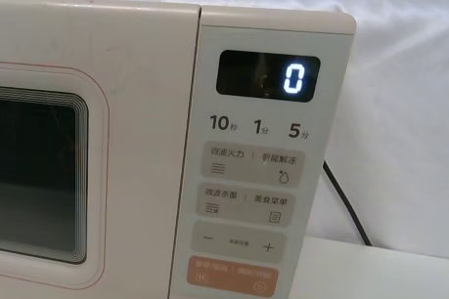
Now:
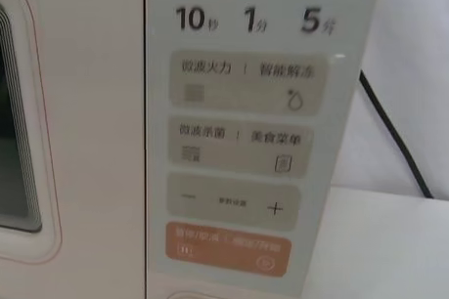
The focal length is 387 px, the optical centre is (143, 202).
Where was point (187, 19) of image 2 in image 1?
[217, 122]
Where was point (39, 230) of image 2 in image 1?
[83, 262]
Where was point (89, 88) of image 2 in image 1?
[143, 160]
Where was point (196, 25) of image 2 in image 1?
[222, 127]
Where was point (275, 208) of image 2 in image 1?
[268, 247]
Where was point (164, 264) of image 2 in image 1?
[185, 288]
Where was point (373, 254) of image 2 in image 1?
[328, 288]
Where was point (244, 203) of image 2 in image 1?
[247, 243]
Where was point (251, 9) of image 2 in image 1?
[259, 120]
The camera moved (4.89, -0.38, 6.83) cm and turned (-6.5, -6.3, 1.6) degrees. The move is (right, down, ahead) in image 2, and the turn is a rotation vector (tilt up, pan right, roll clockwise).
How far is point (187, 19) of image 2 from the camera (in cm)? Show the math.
Same point in image 1: (217, 122)
Lens distortion: small
With the camera's turn undone = (217, 122) rotated by (6.5, 6.3, -1.6) degrees = (262, 69)
Parallax in x = 262 - 187 = 75 px
Pixels from centre = 262 - 143 = 119 px
Depth = (focal length * move right - pixels from centre * move ahead) / parallax = (387 * 4.89 - 119 * 6.83) / 75 = (1892.43 - 812.77) / 75 = 1079.66 / 75 = 14.4 cm
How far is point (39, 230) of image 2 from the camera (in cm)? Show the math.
Same point in image 1: (83, 262)
Lens distortion: small
With the camera's turn undone = (83, 262) rotated by (6.5, 6.3, -1.6) degrees = (128, 218)
Parallax in x = 128 - 39 = 89 px
Pixels from centre = 128 - 143 = -15 px
Depth = (focal length * move right - pixels from centre * move ahead) / parallax = (387 * 4.89 - (-15) * 6.83) / 89 = (1892.43 - (-102.45)) / 89 = 1994.88 / 89 = 22.4 cm
